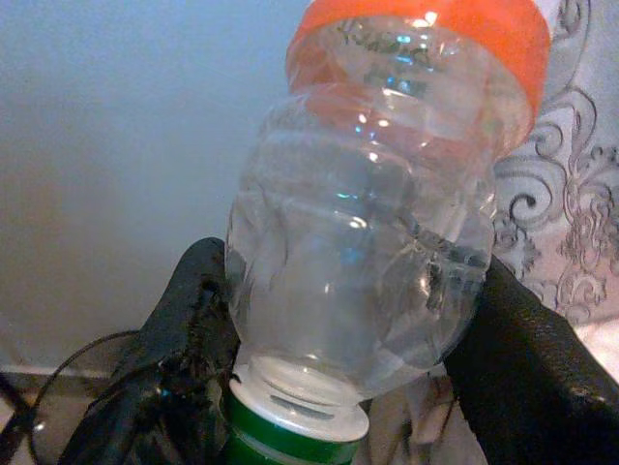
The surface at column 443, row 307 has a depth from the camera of 72mm.
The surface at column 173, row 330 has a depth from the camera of 64mm.
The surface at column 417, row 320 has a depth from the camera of 71mm.
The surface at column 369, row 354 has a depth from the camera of 71mm.
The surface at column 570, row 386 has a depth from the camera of 58mm.
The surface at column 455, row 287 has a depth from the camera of 73mm.
